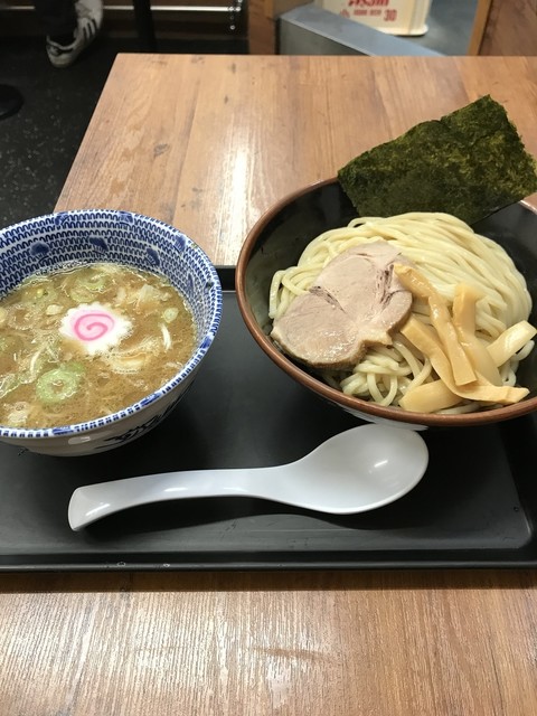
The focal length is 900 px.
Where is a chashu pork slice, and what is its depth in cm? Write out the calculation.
Position in the image: (346, 309)
Opposite edges: (290, 356), (404, 258)
Size in pixels = √((404 - 290)² + (356 - 258)²) = 150 px
Real size ≈ 7.4 cm
Distance from the camera = focal length × real size / size in pixels = 900 × 7.4 / 150 = 44.4 cm
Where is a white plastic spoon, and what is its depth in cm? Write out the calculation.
Position in the image: (297, 484)
Opposite edges: (72, 505), (427, 461)
Size in pixels = √((427 - 72)² + (505 - 461)²) = 358 px
Real size ≈ 16.4 cm
Distance from the camera = focal length × real size / size in pixels = 900 × 16.4 / 358 = 41.2 cm
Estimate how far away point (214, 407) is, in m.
0.455
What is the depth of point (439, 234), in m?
0.494
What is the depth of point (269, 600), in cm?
39.0
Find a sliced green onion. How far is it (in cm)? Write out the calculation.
Position in the image: (59, 383)
Opposite edges: (37, 397), (83, 367)
Size in pixels = √((83 - 37)² + (397 - 367)²) = 55 px
Real size ≈ 2.6 cm
Distance from the camera = focal length × real size / size in pixels = 900 × 2.6 / 55 = 42.5 cm
